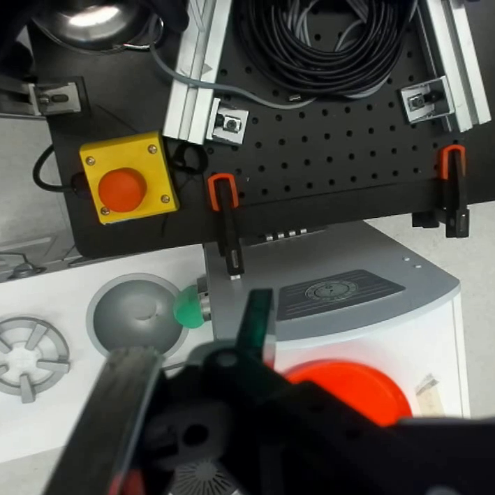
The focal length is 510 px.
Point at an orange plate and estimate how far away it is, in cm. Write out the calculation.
Pixel: (356, 382)
Edge pixels: (308, 363), (410, 413)
Apparent size = sqrt((410 - 308)**2 + (413 - 363)**2) = 114 px
Real size ~ 12.1 cm
Distance from the camera = focal length * real size / apparent size = 510 * 12.1 / 114 = 54.1 cm
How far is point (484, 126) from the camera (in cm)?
60.6
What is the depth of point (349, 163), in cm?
57.2
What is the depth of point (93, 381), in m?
0.847
